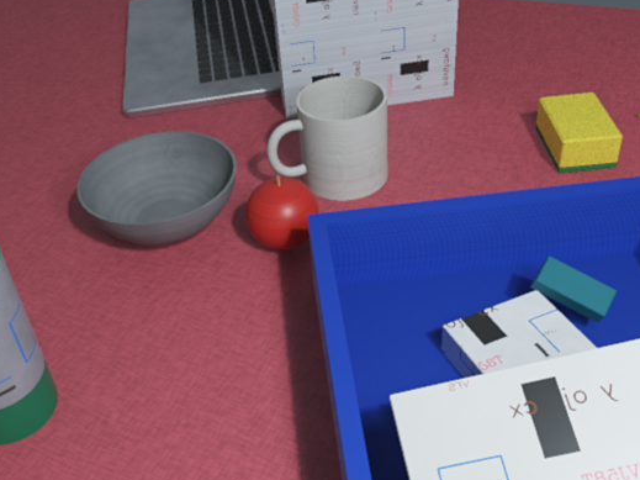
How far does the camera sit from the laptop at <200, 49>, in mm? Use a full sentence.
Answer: The camera is separated from the laptop at <200, 49> by 1070 millimetres.
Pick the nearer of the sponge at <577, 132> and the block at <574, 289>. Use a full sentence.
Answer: In the depth comparison of the sponge at <577, 132> and the block at <574, 289>, the closer one is the block.
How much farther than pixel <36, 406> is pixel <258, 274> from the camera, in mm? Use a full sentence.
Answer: The additional distance from the camera to pixel <258, 274>, beyond pixel <36, 406>, is 137 millimetres.
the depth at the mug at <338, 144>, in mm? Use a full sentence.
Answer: From the viewpoint of this photo, the mug at <338, 144> is 773 millimetres away.
